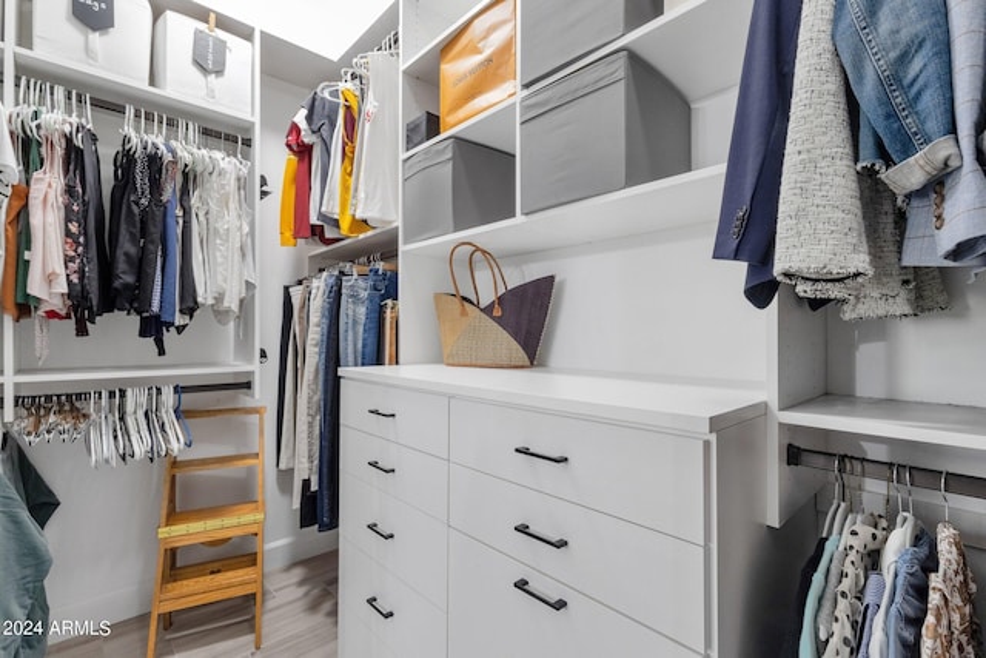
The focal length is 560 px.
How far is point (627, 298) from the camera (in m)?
1.45
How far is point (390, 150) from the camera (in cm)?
181.6
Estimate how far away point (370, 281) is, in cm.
188.4
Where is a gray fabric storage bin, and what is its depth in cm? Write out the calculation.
Location: (601, 133)
Edge pixels: (521, 165), (683, 99)
Apparent size = sqrt((683 - 521)^2 + (165 - 99)^2) = 175 px
Real size ≈ 38.2 cm
Depth = focal length * real size / apparent size = 560 * 38.2 / 175 = 122.2 cm
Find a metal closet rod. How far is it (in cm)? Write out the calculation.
Location: (151, 113)
Edge pixels: (0, 76), (250, 144)
Apparent size = sqrt((250 - 0)^2 + (144 - 76)^2) = 259 px
Real size ≈ 86.3 cm
Depth = focal length * real size / apparent size = 560 * 86.3 / 259 = 186.6 cm
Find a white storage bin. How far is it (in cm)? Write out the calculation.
Location: (194, 77)
Edge pixels: (154, 36), (251, 96)
Apparent size = sqrt((251 - 154)^2 + (96 - 36)^2) = 114 px
Real size ≈ 38.3 cm
Depth = focal length * real size / apparent size = 560 * 38.3 / 114 = 188.1 cm
